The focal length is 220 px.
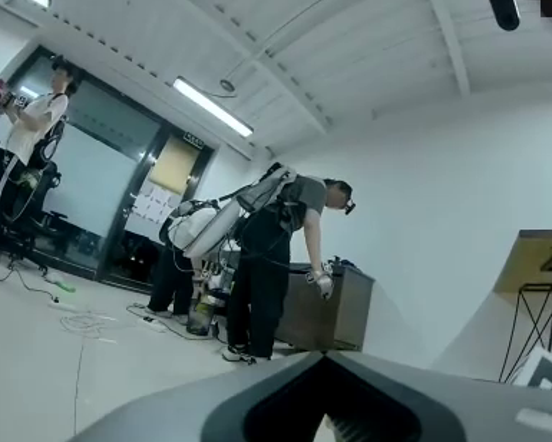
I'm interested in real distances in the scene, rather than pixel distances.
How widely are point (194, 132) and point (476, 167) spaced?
12.821 feet

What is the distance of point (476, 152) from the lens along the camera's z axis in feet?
4.34

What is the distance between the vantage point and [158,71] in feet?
9.16

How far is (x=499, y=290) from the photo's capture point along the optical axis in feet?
2.78

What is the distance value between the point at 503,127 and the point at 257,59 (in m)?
2.55

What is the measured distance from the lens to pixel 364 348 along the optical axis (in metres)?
1.41

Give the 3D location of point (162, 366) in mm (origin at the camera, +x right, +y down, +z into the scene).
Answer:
(-546, 639, 828)

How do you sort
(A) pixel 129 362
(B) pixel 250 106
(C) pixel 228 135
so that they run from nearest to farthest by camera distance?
(A) pixel 129 362, (B) pixel 250 106, (C) pixel 228 135

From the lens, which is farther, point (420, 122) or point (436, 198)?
point (420, 122)

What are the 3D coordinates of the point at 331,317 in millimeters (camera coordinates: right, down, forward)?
(352, 631, 1280)

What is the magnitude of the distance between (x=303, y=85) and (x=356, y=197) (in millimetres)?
1630

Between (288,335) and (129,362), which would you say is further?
(288,335)

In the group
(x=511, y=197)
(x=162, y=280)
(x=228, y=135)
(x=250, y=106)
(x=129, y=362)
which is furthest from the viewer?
(x=228, y=135)

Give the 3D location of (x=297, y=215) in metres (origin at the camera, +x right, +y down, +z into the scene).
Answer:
(0.128, -0.032, 1.298)

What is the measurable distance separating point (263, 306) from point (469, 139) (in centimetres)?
215.2

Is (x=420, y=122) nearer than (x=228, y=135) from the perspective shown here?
Yes

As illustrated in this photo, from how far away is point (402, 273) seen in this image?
1462 mm

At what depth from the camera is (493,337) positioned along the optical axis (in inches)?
31.16

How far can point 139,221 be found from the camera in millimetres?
3021

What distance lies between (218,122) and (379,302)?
3526 millimetres

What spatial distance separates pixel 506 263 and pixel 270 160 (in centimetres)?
364.1

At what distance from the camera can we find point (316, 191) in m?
1.29

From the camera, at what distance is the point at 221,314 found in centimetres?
283.2
